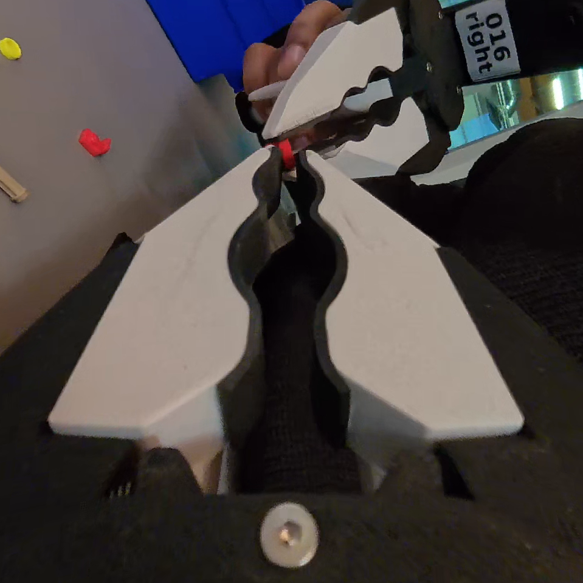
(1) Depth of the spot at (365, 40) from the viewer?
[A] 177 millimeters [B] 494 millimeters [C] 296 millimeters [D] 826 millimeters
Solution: [A]
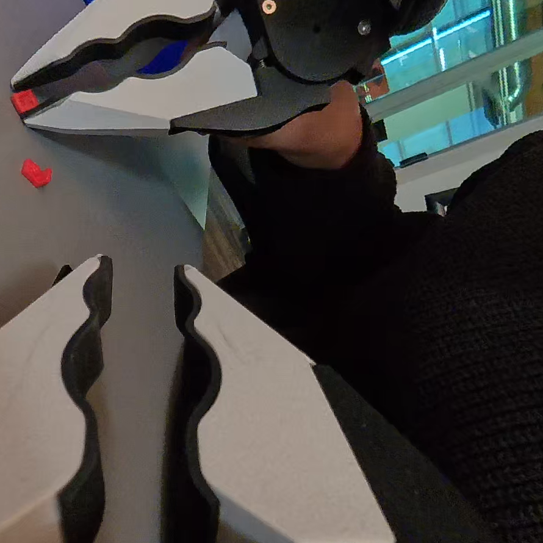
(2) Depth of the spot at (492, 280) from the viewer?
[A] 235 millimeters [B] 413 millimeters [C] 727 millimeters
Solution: [A]
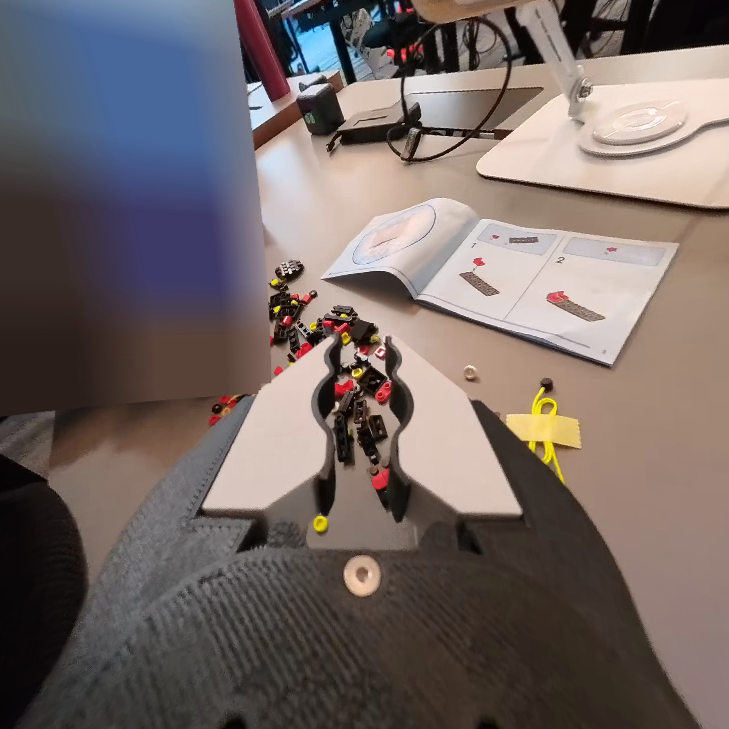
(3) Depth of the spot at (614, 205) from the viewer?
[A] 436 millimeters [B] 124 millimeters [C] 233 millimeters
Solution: [C]
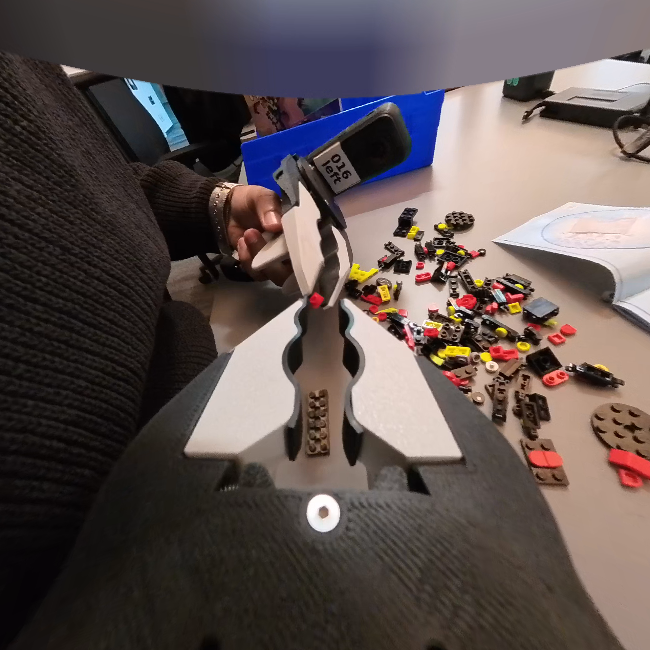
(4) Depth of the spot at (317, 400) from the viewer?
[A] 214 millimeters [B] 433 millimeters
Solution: [A]
